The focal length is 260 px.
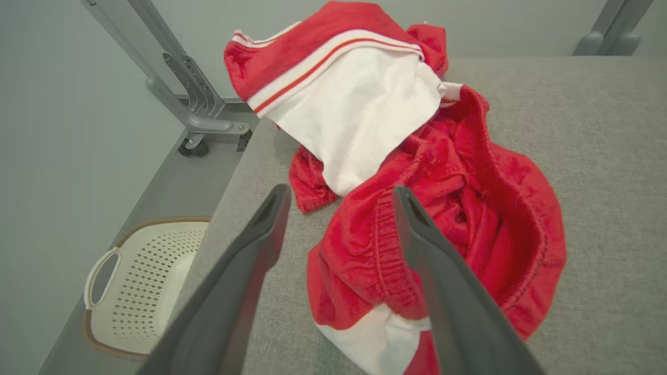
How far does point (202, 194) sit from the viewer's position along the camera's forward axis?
2.287 feet

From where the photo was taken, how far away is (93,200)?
53.7cm

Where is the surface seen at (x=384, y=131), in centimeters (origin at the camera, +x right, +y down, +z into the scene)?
(3.5, -3.3, 17.6)

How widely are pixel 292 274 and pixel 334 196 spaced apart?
69 millimetres

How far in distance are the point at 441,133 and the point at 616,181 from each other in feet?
0.431

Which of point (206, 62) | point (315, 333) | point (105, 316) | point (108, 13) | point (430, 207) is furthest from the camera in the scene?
point (206, 62)

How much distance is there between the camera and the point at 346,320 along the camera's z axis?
13.7cm

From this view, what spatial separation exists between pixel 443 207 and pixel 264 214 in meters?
0.105

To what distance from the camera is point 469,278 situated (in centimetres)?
6.5

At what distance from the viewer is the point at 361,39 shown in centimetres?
18.4

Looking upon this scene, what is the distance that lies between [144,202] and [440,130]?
74.7 centimetres

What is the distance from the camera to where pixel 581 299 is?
14.0 centimetres

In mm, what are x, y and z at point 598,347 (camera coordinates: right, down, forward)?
(144, 92, 127)

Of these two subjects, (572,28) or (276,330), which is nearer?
(276,330)

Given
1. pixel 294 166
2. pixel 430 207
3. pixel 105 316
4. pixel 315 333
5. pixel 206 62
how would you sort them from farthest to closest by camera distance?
pixel 206 62 > pixel 105 316 > pixel 294 166 > pixel 315 333 > pixel 430 207

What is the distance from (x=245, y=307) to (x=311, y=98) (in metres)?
0.160

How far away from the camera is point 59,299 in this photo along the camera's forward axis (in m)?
0.486

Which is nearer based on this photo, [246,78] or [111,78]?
[246,78]

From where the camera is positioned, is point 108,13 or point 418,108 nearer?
point 418,108

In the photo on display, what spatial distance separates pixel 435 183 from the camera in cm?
14.7

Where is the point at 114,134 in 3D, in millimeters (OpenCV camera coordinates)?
(-502, -101, 570)

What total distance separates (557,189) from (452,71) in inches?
6.63

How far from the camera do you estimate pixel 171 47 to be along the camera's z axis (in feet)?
2.243
